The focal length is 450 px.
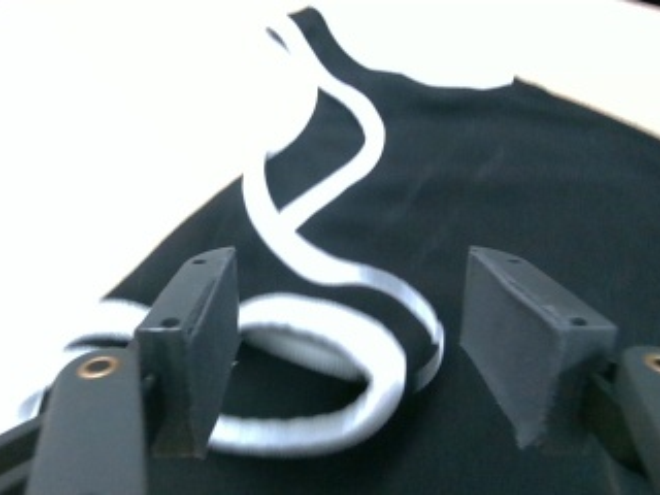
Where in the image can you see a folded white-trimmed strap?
(333,341)

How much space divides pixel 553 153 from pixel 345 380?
185 millimetres

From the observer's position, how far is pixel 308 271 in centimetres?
19.7

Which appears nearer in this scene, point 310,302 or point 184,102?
point 310,302

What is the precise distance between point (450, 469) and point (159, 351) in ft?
0.401

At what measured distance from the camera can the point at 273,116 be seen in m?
0.274

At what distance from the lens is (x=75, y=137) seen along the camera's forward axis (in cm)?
25.5

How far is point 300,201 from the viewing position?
0.223 metres

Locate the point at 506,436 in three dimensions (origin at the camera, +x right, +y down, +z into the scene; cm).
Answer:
(6.1, 6.5, 15.6)

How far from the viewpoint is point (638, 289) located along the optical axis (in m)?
0.204

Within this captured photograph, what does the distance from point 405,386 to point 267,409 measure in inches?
2.00

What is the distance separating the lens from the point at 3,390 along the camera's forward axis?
156mm

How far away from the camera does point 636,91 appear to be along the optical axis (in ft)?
1.033

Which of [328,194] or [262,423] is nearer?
[262,423]

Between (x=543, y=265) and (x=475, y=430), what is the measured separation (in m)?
0.091

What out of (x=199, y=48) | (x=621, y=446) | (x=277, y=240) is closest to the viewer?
(x=621, y=446)

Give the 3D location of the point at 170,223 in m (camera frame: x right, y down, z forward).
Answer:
(-0.077, -0.011, 0.213)

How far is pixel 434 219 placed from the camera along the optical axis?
221 millimetres
